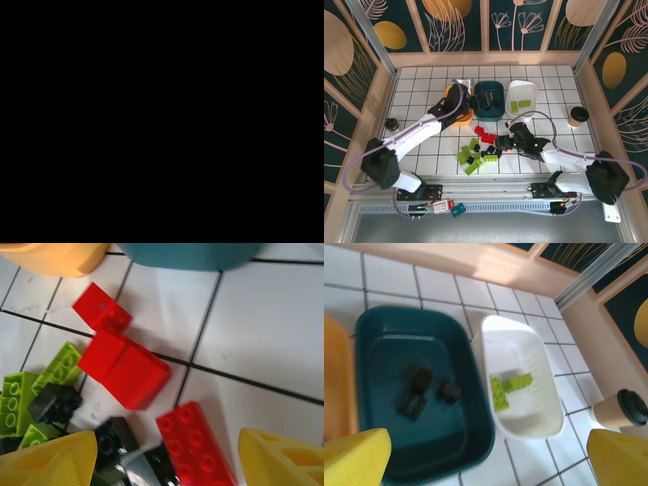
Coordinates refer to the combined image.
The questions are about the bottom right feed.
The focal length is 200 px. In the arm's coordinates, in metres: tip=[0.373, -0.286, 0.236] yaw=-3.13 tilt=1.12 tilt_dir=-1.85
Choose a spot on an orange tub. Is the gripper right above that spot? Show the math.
Orange tub: pixel (336, 379)
Going straight down, the gripper lands at: (397, 474)
Gap right in the picture ~ -0.104 m
Gap up in the picture ~ 0.107 m
Picture right, in the arm's axes = (cos(yaw), sin(yaw)) = (cos(-3.13), sin(-3.13)) = (-1.000, -0.012)
Picture up, in the arm's axes = (-sin(yaw), cos(yaw)) = (0.012, -1.000)
Move = gap right * picture right + gap up * picture up = -0.104 * (-1.000, -0.012) + 0.107 * (0.012, -1.000) = (0.105, -0.106) m
New position = tip + move = (0.373, -0.286) + (0.105, -0.106) = (0.478, -0.392) m
Length of the move = sqrt(0.105**2 + (-0.106)**2) = 0.149 m
Lined up (within 0.02 m)? 0.149 >= 0.02, so no
